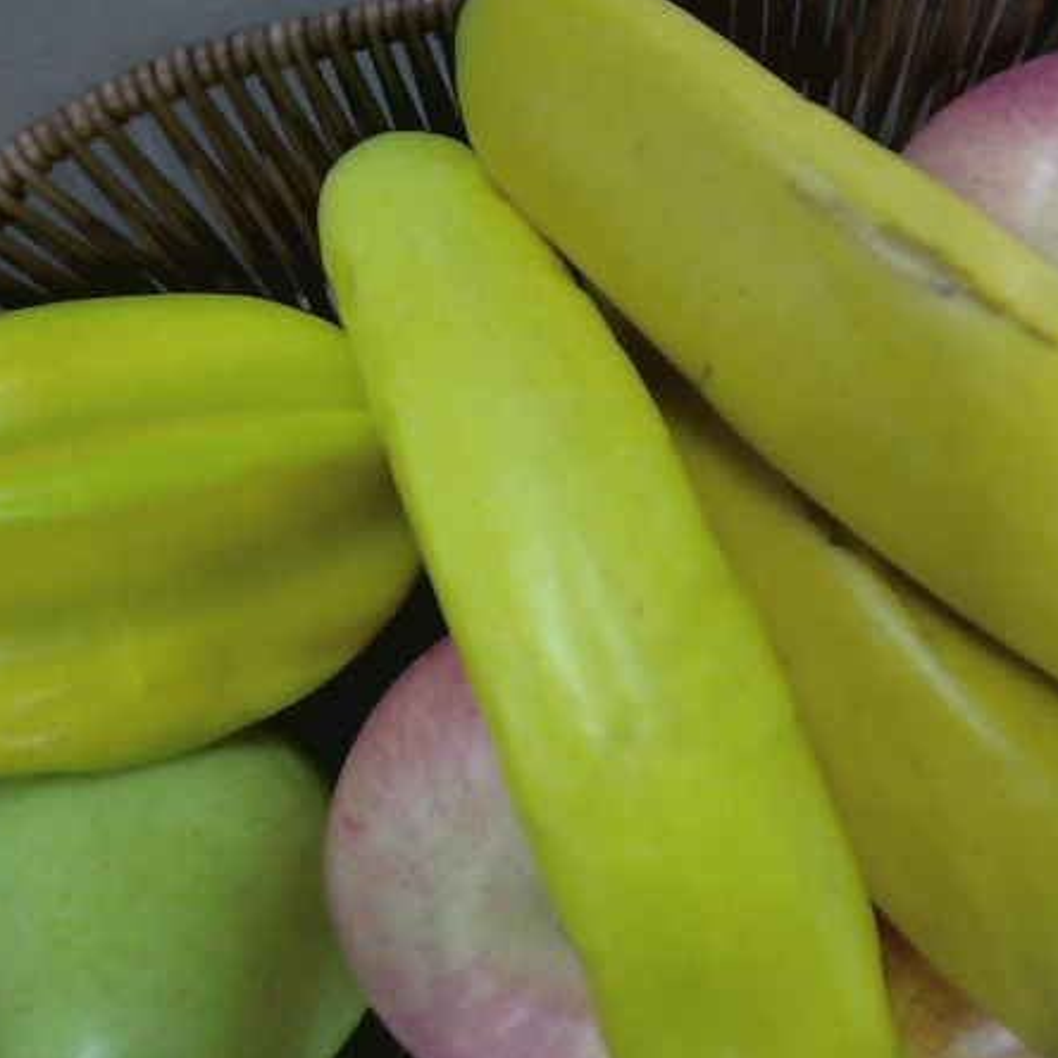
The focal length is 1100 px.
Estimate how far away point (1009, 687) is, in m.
0.141
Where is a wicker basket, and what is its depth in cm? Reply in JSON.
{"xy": [172, 179], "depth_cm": 20.0}
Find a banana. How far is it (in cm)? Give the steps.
Position in the image: (1013, 446)
Edge pixels: (851, 528), (1045, 259)
Size in the image = sqrt((1045 - 851)**2 + (528 - 259)**2) = 332 px
True size ~ 4.0 cm
Distance from the camera = focal length * true size / size in the image = 1100 * 4.0 / 332 = 13.3 cm
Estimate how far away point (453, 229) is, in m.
0.153
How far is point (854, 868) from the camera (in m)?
0.132
